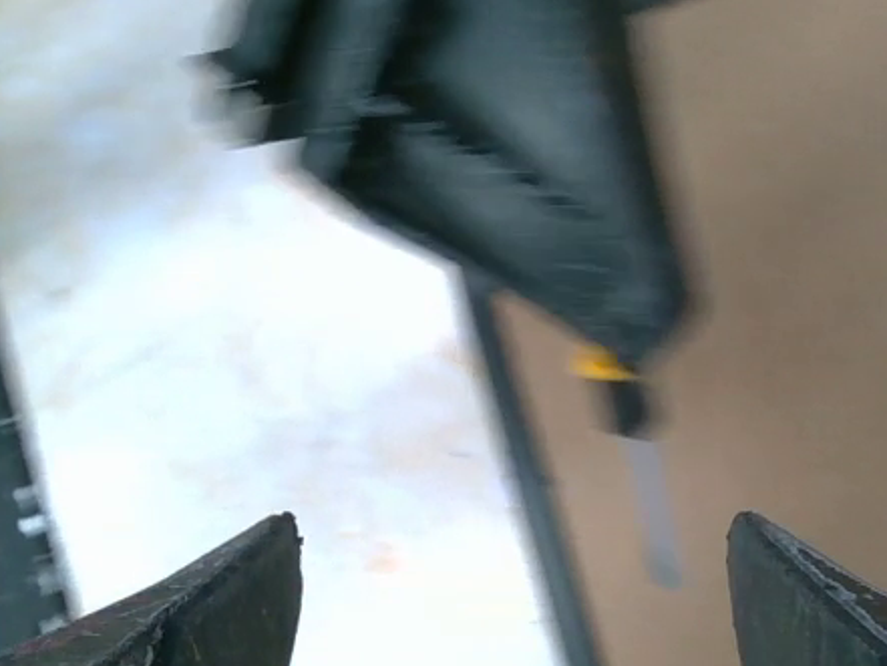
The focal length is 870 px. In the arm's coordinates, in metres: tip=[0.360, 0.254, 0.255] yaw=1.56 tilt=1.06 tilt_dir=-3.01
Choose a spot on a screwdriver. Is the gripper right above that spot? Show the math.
Screwdriver: at (622, 389)
Going straight down, the gripper lands at: (658, 555)
Offset right in the image ≈ 0.012 m (as if seen from straight overhead; perspective puts the point's pixel left of the landing spot)
Offset up in the image ≈ 0.035 m
Image right, in the arm's axes = (cos(yaw), sin(yaw)) = (cos(1.56), sin(1.56)) = (0.011, 1.000)
Image up, in the arm's axes = (-sin(yaw), cos(yaw)) = (-1.000, 0.011)
Move = offset right × image right + offset up × image up = 0.012 × (0.011, 1.000) + 0.035 × (-1.000, 0.011) = (-0.035, 0.012) m
Goal = tip + move = (0.360, 0.254) + (-0.035, 0.012) = (0.325, 0.266) m
Length of the move = √((-0.035)² + 0.012²) = 0.037 m
Lined up (within 0.02 m)? 0.037 ≥ 0.02, so no
